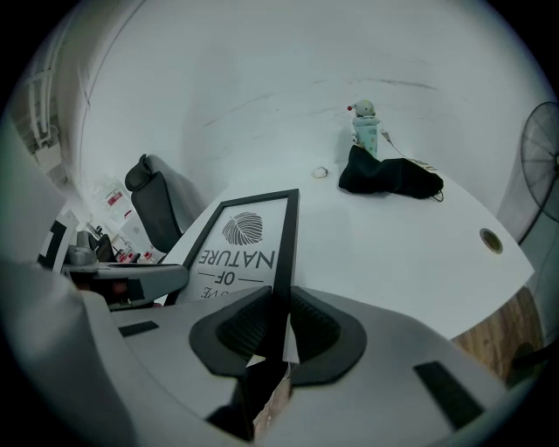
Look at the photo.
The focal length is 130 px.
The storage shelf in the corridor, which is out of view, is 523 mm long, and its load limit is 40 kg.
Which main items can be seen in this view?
Framed print, black fabric item, pale green figure-like object, table, fan, chair, gripper
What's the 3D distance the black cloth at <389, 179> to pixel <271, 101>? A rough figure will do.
roughly 48 cm
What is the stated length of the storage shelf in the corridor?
523 mm
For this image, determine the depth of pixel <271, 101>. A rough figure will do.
roughly 40 cm
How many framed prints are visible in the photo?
One
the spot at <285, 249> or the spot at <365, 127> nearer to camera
the spot at <285, 249>
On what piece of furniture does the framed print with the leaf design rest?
On the white table
